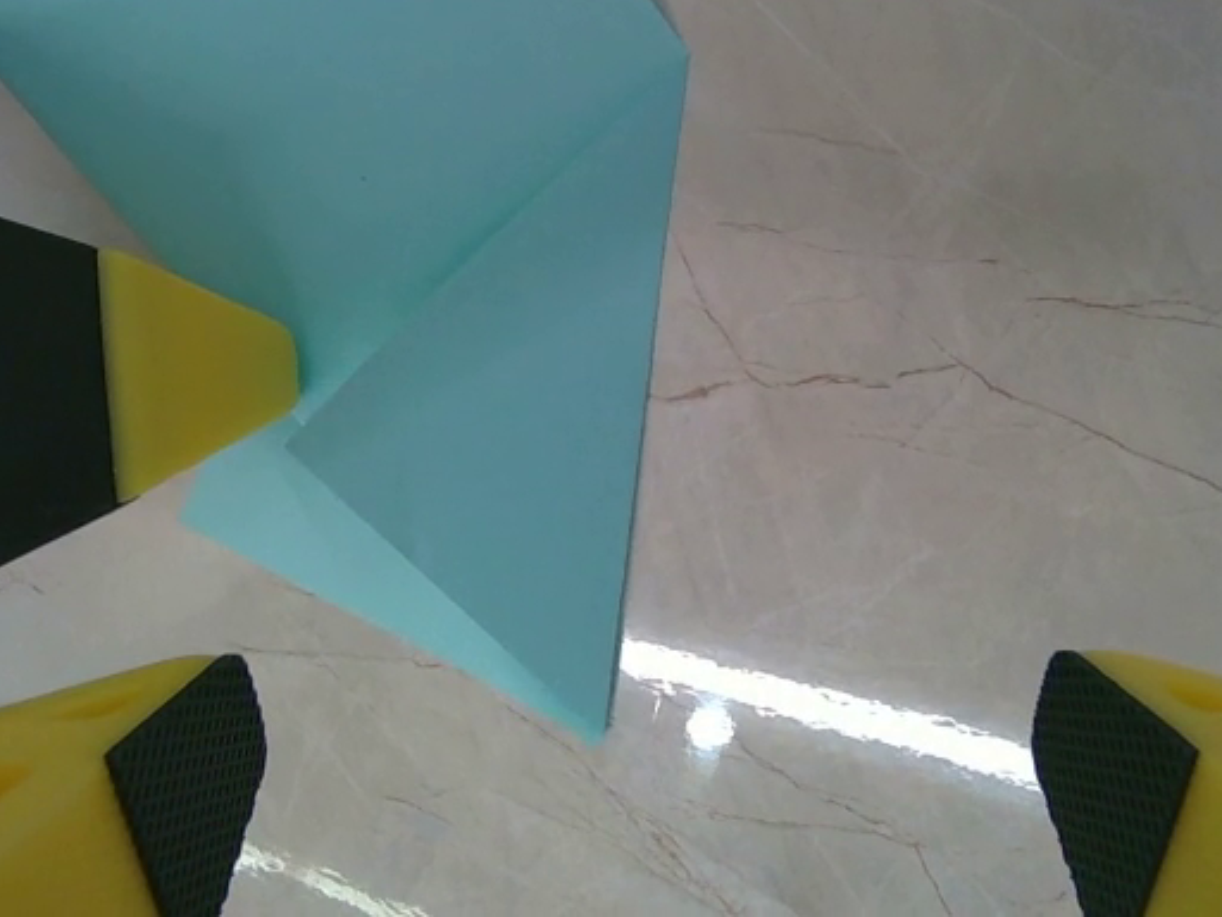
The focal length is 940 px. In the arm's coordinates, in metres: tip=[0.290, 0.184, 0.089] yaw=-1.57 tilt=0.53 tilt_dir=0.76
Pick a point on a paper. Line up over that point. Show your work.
Paper: at (322, 22)
Spot straight below the gripper: (814, 512)
Gap right in the image: about -0.087 m
Gap up in the image: about 0.090 m
Image right, in the arm's axes = (cos(yaw), sin(yaw)) = (cos(-1.57), sin(-1.57)) = (0.001, -1.000)
Image up, in the arm's axes = (-sin(yaw), cos(yaw)) = (1.000, 0.001)
Move = gap right * image right + gap up * image up = -0.087 * (0.001, -1.000) + 0.090 * (1.000, 0.001) = (0.090, 0.087) m
Target = tip + move = (0.290, 0.184) + (0.090, 0.087) = (0.380, 0.271) m
Length of the move = sqrt(0.090^2 + 0.087^2) = 0.125 m
Already lined up (within 0.02 m)? 0.125 >= 0.02, so no
